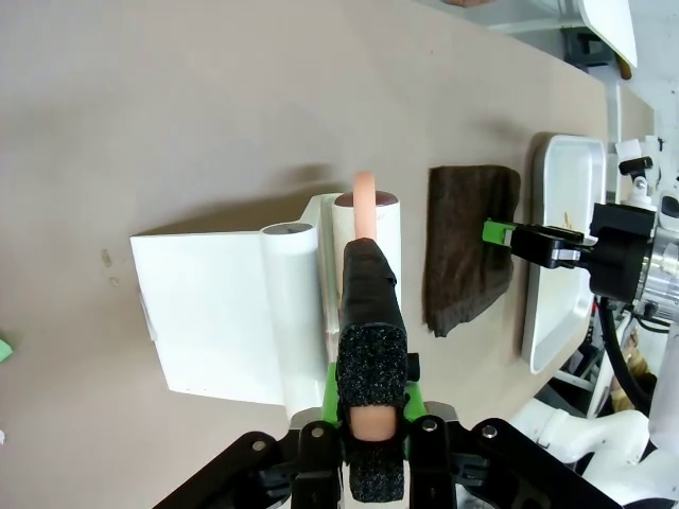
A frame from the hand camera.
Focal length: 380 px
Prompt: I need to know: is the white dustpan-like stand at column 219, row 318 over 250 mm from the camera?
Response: no

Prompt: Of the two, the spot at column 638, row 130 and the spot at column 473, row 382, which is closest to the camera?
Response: the spot at column 473, row 382

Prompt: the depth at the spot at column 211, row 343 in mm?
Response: 205 mm

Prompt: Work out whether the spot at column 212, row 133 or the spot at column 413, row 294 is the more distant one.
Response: the spot at column 413, row 294

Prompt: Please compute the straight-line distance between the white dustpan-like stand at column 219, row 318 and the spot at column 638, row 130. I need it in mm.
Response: 2264 mm

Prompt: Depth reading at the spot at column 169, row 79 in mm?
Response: 190 mm

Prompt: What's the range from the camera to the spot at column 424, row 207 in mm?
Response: 338 mm

